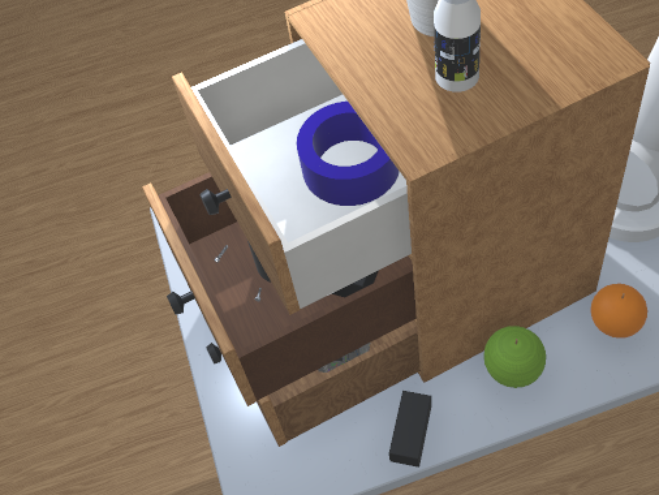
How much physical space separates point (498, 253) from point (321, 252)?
0.24m

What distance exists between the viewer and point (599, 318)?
116.5cm

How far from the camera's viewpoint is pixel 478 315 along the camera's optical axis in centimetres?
111.7

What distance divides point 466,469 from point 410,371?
26.50 inches

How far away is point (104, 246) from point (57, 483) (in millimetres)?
569

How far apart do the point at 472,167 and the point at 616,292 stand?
397 millimetres

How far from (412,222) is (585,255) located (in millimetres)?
342

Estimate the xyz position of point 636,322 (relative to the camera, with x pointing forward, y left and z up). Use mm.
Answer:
(1151, -387, -94)

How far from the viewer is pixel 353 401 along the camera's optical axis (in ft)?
3.82

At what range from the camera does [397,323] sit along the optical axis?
3.488 ft

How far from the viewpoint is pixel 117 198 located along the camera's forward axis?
2.25 meters

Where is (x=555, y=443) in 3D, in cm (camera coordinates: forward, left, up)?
(178.4, -43.9, -38.0)

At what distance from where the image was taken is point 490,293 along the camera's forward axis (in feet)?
3.57

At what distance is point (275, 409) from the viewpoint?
1.08 meters

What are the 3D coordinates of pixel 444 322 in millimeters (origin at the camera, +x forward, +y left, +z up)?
(1087, -137, -89)

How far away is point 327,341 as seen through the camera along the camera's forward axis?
40.01 inches

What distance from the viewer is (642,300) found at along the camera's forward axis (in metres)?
1.16
